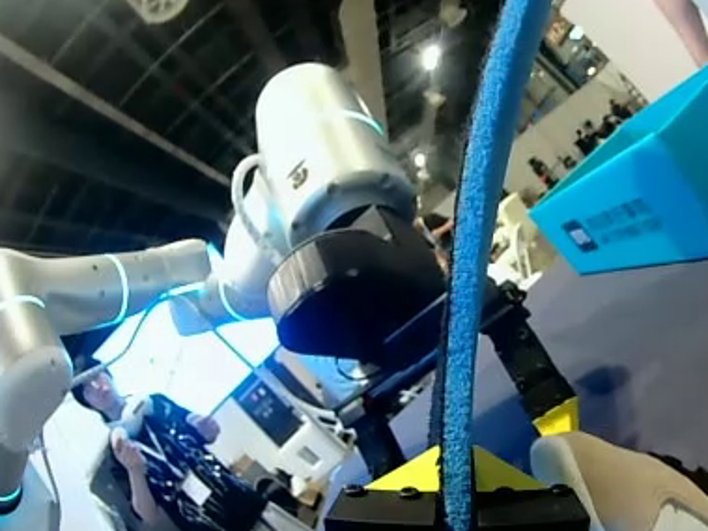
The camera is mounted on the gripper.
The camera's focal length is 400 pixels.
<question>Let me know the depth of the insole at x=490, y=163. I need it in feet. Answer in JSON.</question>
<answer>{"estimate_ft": 0.2}</answer>
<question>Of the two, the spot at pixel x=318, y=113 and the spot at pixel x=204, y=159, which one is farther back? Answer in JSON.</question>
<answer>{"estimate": "spot at pixel x=204, y=159"}</answer>
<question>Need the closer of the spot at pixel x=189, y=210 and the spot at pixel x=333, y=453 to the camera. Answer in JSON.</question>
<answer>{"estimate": "spot at pixel x=333, y=453"}</answer>
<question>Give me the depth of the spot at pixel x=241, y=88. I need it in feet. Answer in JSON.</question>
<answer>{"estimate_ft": 18.2}</answer>
